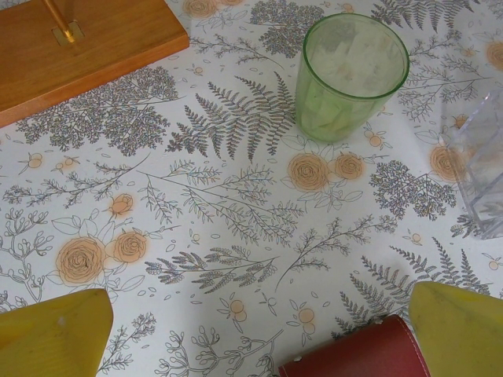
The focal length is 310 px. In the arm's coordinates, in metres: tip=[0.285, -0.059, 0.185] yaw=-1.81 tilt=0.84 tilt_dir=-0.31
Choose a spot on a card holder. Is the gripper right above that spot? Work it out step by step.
Card holder: at (363, 353)
Going straight down, the gripper lands at: (243, 308)
Offset right in the picture ≈ 0.087 m
Offset up in the picture ≈ -0.033 m
Picture right, in the arm's axes = (cos(yaw), sin(yaw)) = (cos(-1.81), sin(-1.81)) = (-0.237, -0.972)
Picture up, in the arm's axes = (-sin(yaw), cos(yaw)) = (0.972, -0.237)
Move = offset right × picture right + offset up × picture up = 0.087 × (-0.237, -0.972) + (-0.033) × (0.972, -0.237) = (-0.053, -0.077) m
New position = tip + move = (0.285, -0.059) + (-0.053, -0.077) = (0.232, -0.136) m
Distance to move = √((-0.053)² + (-0.077)²) = 0.093 m
Lined up (within 0.02 m)? 0.093 ≥ 0.02, so no
